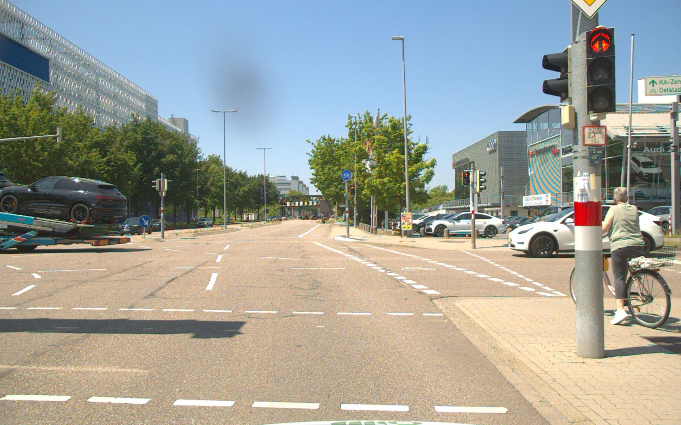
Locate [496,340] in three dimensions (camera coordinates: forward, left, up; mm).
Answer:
(6694, -1759, -1469)

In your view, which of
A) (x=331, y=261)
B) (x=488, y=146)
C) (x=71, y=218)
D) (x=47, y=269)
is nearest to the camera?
(x=47, y=269)

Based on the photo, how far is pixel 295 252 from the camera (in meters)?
20.9

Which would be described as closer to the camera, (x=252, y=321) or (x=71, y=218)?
(x=252, y=321)

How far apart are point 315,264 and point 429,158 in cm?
2025

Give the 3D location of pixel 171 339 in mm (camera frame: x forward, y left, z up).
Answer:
(6669, 2038, -1444)

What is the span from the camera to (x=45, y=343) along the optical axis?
6.41 m

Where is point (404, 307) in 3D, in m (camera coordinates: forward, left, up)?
(9.00, -0.91, -1.48)

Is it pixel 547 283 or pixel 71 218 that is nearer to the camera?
pixel 547 283

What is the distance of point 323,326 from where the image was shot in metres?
7.57

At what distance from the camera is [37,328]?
7202 mm

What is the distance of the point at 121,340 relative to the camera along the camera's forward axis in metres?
6.50

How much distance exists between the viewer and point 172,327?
7238 mm

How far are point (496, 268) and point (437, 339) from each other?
27.4ft

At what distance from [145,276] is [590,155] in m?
44.3

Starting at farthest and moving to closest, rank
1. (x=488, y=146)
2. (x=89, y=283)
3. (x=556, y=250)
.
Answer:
(x=488, y=146) → (x=556, y=250) → (x=89, y=283)

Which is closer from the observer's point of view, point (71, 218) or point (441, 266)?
point (441, 266)

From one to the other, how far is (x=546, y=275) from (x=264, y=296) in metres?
6.78

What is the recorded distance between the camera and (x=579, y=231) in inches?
231

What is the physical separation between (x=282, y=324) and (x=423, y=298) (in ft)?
10.5

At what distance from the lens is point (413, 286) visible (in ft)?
37.5

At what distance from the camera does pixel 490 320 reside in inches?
309

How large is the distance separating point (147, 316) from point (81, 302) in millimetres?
1721
